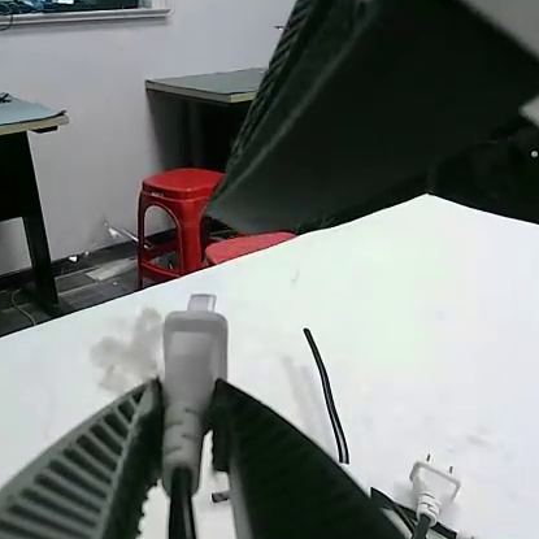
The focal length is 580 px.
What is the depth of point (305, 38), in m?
0.117
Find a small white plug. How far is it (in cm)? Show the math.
Pixel: (435, 486)
Edge pixels: (411, 474), (449, 501)
Span in the image = √((449 − 411)² + (501 − 474)²) = 47 px
Real span ≈ 2.3 cm
Distance = focal length × real span / span in the image = 580 × 2.3 / 47 = 28.4 cm
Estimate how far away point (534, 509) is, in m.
0.292
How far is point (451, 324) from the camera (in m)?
0.460
